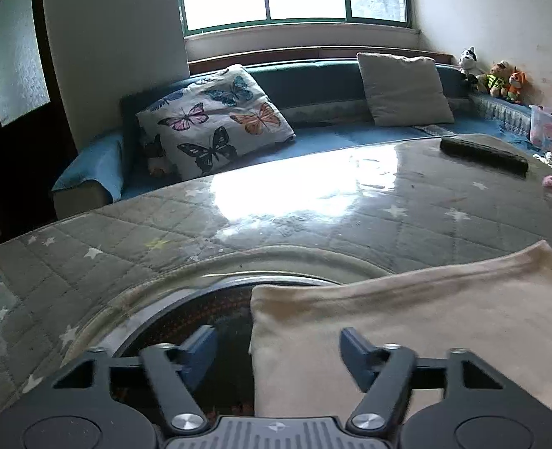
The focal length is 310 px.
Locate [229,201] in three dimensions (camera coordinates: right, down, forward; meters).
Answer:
(-0.055, -0.027, 0.366)

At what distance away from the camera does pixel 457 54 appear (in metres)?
1.978

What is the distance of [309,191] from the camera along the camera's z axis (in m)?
0.368

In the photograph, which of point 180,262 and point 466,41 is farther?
point 466,41

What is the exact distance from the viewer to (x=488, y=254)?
245mm

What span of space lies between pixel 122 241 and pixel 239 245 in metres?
0.141

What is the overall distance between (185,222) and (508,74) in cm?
234.8

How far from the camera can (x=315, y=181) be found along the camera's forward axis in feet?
1.272

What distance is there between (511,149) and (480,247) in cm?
38.0

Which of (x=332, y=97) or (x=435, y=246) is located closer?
(x=435, y=246)

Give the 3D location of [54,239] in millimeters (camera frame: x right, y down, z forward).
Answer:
(-304, 12, 349)

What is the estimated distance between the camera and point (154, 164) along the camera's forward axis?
4.336ft

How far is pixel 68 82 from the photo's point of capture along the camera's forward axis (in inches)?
53.51

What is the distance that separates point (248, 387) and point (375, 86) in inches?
73.13

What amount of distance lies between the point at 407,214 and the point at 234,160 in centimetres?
108.5

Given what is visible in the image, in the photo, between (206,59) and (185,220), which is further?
(206,59)

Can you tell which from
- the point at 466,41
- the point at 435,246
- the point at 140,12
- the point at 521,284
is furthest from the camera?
the point at 466,41

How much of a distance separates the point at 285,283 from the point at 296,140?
4.342ft

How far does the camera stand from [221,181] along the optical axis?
0.419m

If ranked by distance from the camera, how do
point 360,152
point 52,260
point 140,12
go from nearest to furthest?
point 52,260 < point 360,152 < point 140,12

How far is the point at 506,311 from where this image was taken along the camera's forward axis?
18.0 centimetres

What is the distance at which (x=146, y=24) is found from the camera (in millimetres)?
1354

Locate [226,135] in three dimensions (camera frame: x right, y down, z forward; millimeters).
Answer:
(-211, -389, 1301)
